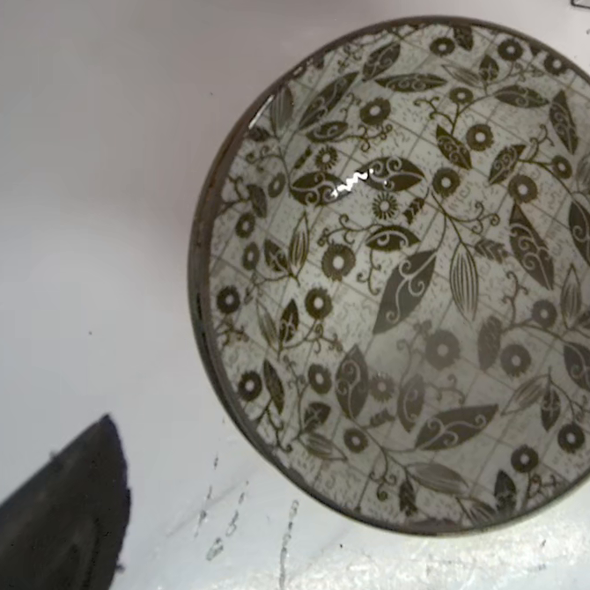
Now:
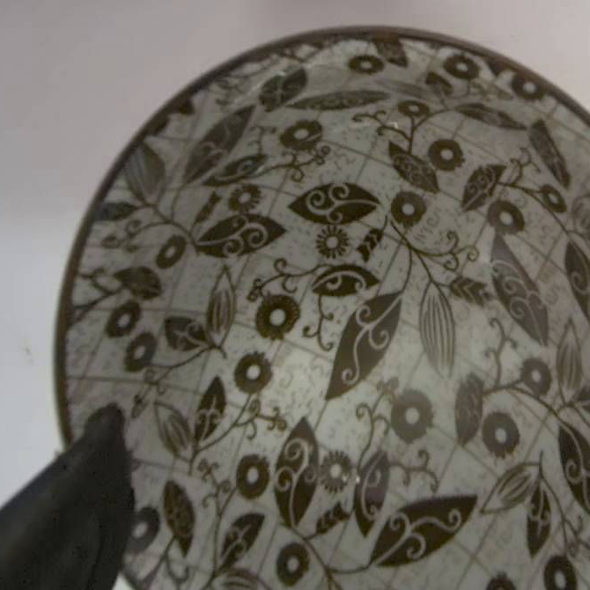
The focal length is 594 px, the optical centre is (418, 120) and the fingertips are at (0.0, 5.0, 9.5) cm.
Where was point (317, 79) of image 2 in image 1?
[404, 57]
